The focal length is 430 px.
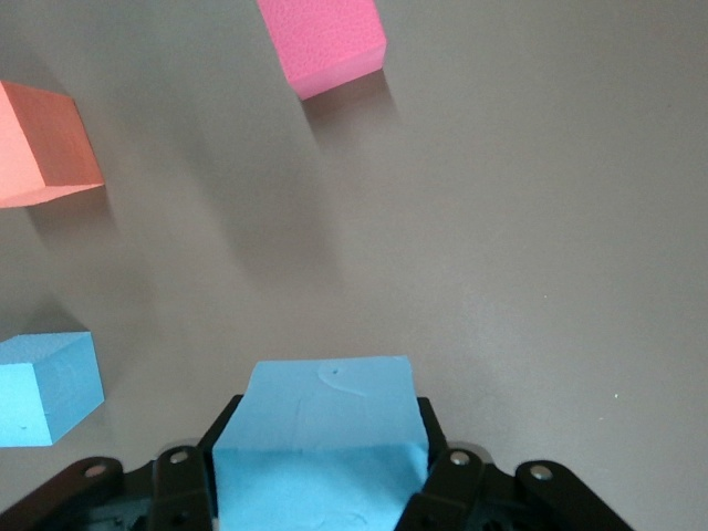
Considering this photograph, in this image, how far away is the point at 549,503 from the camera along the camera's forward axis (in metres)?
0.094

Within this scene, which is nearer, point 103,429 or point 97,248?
point 97,248

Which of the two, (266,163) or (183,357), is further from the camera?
(183,357)

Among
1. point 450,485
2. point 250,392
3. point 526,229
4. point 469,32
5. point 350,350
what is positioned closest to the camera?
point 450,485

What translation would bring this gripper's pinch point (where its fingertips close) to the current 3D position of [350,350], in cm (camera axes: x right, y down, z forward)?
(0.5, 0.0, 16.9)

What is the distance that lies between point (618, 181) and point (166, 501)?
0.329 metres

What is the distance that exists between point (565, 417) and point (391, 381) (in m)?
0.258

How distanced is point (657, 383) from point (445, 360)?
168mm

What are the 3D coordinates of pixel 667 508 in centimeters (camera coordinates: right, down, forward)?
(25.9, 19.9, 35.6)

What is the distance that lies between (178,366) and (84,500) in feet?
0.846

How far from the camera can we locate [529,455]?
13.71 inches

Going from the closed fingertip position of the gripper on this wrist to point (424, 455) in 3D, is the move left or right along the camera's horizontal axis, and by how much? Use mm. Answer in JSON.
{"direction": "right", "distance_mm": 29}

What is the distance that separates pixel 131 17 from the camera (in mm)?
287

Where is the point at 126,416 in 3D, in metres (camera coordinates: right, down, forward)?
(-0.190, 0.120, 0.350)

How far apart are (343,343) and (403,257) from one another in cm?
8.1

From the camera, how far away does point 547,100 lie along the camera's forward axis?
29.2 cm

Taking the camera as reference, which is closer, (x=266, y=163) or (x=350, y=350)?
(x=266, y=163)

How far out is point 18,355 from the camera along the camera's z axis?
0.960 ft

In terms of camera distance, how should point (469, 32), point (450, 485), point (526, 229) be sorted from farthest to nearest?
point (526, 229) > point (469, 32) > point (450, 485)

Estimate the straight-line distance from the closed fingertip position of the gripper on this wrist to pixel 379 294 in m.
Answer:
0.167

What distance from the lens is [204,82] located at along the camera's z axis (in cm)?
29.5

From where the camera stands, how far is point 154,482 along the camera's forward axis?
0.338 ft

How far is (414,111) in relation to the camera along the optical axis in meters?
0.295

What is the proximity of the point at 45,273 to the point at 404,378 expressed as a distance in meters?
0.312

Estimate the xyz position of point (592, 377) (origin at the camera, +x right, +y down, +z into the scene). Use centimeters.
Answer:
(18.4, 8.4, 33.3)

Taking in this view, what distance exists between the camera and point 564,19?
28.1cm

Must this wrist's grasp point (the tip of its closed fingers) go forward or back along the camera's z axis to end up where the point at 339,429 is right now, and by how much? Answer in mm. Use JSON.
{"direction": "back", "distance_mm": 42}
